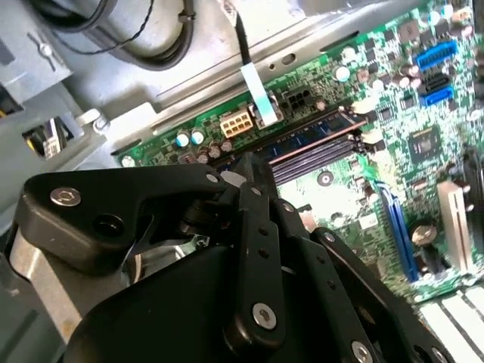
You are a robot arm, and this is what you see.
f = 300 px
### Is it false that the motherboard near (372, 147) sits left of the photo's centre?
yes

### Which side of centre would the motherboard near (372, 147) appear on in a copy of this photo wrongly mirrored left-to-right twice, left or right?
right

